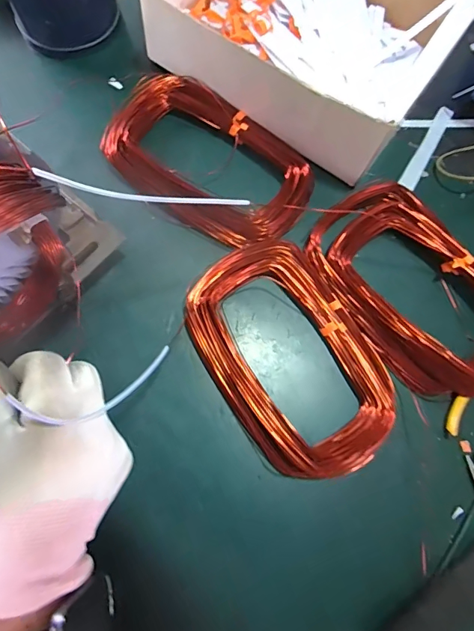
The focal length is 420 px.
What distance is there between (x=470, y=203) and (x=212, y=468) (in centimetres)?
32.6

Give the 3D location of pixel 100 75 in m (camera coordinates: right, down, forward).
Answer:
(-0.135, -0.236, 0.396)

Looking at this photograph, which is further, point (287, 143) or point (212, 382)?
point (287, 143)

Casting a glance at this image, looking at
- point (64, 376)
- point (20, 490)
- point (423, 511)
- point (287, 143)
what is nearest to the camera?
point (20, 490)

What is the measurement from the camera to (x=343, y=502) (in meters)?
0.320

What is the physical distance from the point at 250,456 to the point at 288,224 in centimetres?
19.0

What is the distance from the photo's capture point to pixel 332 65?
0.380m

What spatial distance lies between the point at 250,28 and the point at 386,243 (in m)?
0.234

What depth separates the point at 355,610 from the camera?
296mm

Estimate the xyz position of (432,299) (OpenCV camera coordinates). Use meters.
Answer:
(0.163, -0.015, 0.364)

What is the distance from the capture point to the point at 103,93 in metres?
0.391

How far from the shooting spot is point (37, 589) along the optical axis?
0.690 feet

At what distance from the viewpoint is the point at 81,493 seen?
0.222m

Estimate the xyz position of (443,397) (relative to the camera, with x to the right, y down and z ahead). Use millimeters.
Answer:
(159, 63, 342)

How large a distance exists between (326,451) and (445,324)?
14.8 centimetres

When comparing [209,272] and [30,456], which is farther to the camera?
[209,272]

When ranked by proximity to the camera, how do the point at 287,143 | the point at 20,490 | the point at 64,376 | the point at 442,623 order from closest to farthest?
1. the point at 20,490
2. the point at 64,376
3. the point at 442,623
4. the point at 287,143

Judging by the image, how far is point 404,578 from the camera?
303 millimetres

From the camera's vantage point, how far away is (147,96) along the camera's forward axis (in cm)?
36.6

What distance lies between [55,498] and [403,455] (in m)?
0.245

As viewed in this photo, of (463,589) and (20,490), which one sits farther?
(463,589)

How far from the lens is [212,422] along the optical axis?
1.059 ft

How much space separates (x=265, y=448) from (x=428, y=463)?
123 millimetres
